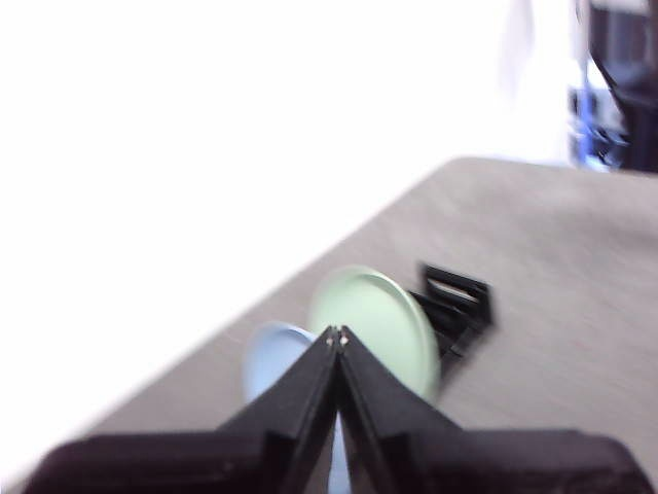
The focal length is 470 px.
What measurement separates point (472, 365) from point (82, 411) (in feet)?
1.986

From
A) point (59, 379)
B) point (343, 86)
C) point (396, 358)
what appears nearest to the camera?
point (396, 358)

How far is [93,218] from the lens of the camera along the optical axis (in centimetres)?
69.1

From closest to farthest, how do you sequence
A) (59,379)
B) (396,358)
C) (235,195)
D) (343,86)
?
(396,358) < (59,379) < (235,195) < (343,86)

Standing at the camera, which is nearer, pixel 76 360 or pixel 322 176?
pixel 76 360

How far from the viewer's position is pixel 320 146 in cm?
94.0

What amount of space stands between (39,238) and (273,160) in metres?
0.399

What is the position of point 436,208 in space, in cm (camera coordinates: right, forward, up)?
(21.5, 100.6, 8.5)

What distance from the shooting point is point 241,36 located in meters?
0.779

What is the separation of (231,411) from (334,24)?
28.26 inches

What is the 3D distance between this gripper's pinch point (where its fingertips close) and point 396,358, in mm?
466

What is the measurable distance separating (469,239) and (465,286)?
0.791 feet

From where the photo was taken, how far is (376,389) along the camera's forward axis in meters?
0.093

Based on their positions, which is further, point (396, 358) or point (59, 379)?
point (59, 379)

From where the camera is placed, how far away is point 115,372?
0.766 metres

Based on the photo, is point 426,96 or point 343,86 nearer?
point 343,86

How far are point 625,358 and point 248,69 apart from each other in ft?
2.328

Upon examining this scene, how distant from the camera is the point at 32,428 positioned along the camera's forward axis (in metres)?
0.702

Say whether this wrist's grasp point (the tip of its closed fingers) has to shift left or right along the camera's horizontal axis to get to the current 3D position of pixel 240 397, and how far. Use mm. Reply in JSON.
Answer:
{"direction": "left", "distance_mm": 147}

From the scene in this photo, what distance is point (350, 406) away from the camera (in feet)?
0.327

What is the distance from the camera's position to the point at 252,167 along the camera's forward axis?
2.779 feet

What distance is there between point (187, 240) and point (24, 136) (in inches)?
10.81

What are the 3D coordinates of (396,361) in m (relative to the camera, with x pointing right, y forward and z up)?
(0.074, 0.579, -0.141)

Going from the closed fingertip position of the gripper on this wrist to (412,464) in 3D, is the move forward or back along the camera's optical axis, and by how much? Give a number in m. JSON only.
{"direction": "back", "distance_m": 0.079}

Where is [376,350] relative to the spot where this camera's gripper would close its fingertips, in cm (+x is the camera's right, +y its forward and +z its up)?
(5.1, 46.3, -10.4)

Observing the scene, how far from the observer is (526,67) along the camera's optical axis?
1403 mm

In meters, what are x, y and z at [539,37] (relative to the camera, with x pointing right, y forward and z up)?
(0.610, 1.414, 0.634)
